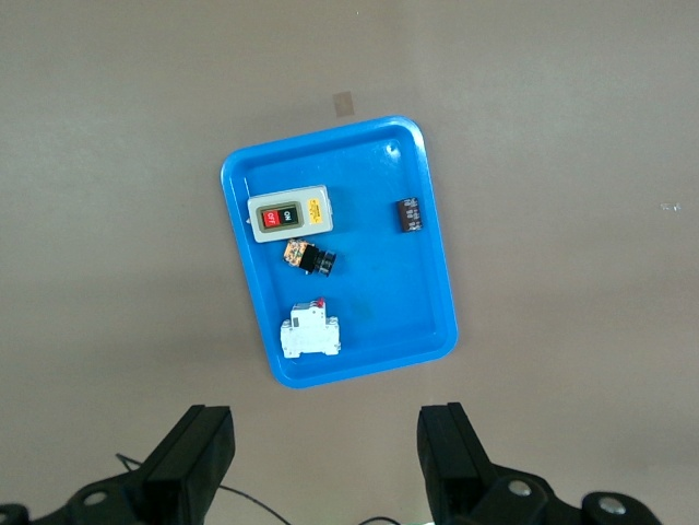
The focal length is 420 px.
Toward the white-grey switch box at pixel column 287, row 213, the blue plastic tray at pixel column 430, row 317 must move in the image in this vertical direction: up.
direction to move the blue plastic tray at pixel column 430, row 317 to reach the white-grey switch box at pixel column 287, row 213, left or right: left
